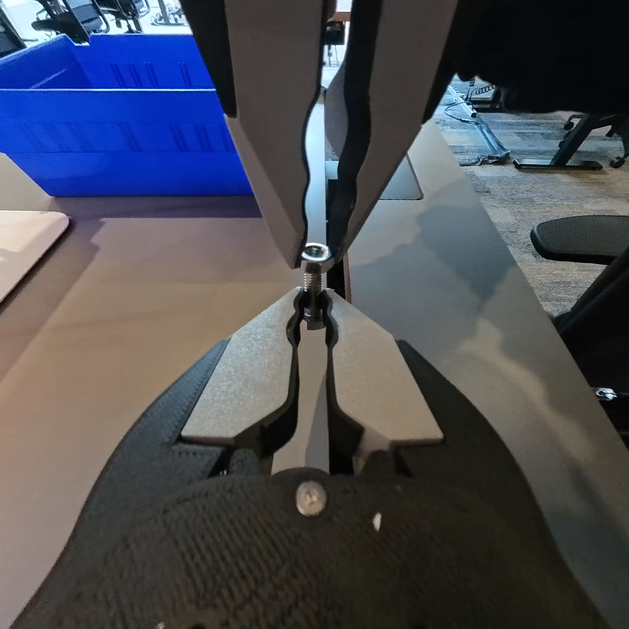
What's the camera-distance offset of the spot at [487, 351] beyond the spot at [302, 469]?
~0.043 m.
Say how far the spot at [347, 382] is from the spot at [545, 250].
~0.441 m.
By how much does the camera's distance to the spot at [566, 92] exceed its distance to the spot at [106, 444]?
~0.054 m.
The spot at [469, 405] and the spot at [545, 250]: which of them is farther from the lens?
The spot at [545, 250].
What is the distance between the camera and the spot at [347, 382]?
~0.079 m.
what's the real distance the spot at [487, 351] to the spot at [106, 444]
~0.262 m.
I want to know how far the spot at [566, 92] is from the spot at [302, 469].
~0.348 m.
